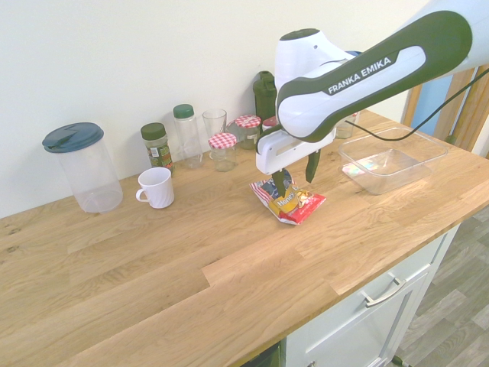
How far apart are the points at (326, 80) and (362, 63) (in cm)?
5.0
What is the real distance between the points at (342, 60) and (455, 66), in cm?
18.7
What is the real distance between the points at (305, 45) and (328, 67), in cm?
6.0
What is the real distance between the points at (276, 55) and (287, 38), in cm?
3.6
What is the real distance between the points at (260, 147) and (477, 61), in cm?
35.1
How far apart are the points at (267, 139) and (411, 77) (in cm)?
29.6
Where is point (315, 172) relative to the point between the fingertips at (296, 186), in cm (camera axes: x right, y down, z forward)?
4.2, -3.5, -0.8
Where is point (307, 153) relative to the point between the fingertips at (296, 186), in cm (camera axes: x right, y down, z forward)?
1.0, -7.4, -7.5
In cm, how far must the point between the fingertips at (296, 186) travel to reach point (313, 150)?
10.9
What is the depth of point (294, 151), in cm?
62.9
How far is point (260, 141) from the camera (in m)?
0.582
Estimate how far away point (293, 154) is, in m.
0.634
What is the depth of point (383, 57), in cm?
33.4
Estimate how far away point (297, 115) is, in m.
0.432
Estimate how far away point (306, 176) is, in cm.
74.7
